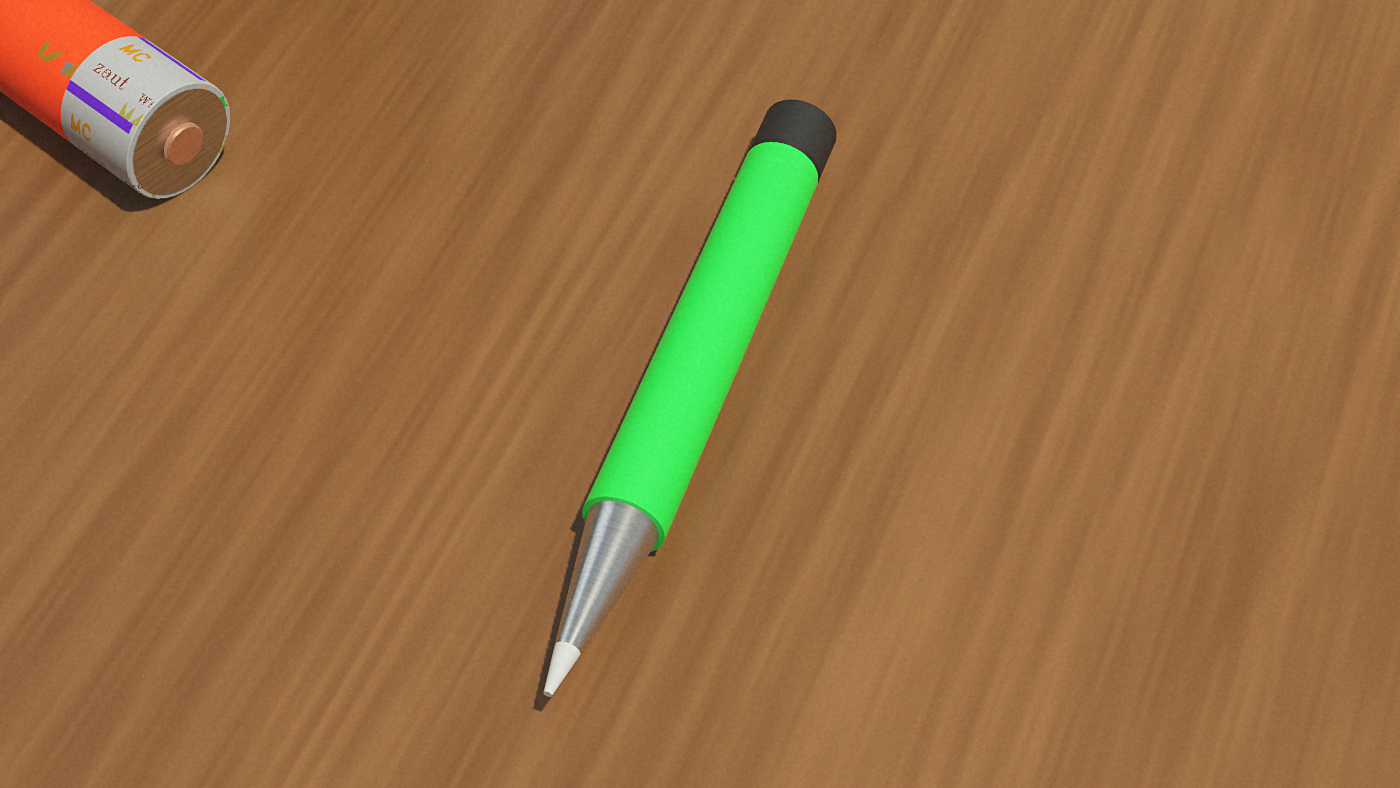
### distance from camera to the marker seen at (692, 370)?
Approximately 0.309 m.

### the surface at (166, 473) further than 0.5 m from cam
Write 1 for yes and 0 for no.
0

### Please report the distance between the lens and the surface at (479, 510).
It's 0.308 m away.

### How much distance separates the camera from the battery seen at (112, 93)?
It's roughly 0.333 m from the lens.

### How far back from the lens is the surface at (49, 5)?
It's about 0.344 m away.

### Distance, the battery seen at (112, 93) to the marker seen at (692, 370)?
I get 0.104 m.

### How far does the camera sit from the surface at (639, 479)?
I'd estimate 0.296 m.

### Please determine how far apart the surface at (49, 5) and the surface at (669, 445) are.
Around 0.131 m.

